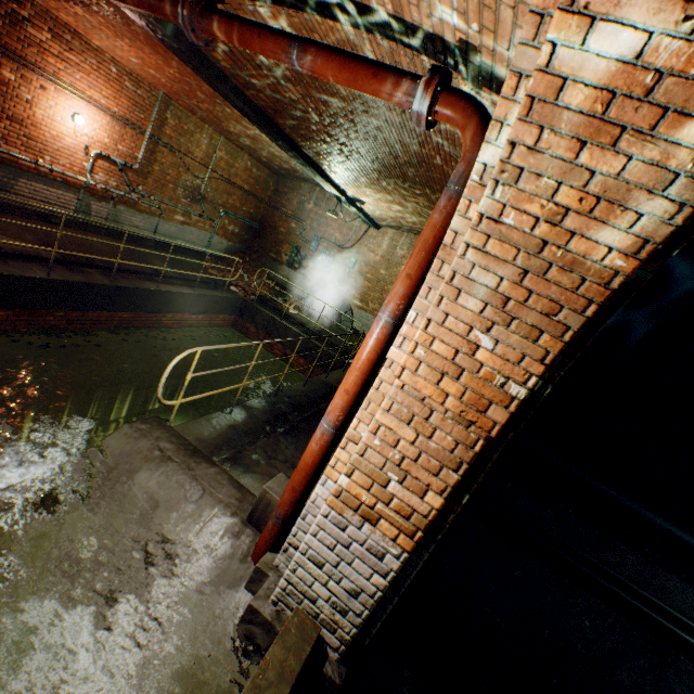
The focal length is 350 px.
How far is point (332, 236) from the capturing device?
13516mm

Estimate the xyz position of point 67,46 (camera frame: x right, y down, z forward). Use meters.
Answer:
(-5.64, -6.07, 7.00)

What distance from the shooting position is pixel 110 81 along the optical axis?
7.88 m

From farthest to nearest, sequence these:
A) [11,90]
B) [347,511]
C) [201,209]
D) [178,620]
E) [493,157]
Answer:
1. [201,209]
2. [11,90]
3. [178,620]
4. [347,511]
5. [493,157]

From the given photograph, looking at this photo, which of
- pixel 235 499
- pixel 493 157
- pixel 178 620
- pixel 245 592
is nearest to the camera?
pixel 493 157

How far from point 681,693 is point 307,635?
2636 mm

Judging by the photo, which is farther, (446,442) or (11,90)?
(11,90)

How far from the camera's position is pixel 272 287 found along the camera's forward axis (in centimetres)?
1432

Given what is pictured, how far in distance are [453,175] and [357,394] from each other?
1727mm

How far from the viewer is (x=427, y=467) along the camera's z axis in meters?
2.23

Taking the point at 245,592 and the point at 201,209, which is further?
the point at 201,209

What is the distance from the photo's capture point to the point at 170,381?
1148cm

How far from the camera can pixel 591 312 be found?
1630 mm

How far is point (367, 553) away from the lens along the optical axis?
2.41 metres

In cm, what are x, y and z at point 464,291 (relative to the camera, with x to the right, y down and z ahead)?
(65, -31, 190)

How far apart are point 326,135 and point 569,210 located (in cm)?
567

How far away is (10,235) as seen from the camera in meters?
7.20

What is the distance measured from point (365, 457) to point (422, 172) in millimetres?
5161

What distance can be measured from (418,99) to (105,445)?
168 inches

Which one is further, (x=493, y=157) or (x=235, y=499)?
(x=235, y=499)

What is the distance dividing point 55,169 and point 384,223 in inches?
352

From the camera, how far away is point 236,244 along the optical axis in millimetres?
14117

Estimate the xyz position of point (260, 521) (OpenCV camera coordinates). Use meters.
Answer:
(-0.84, 1.70, 3.39)
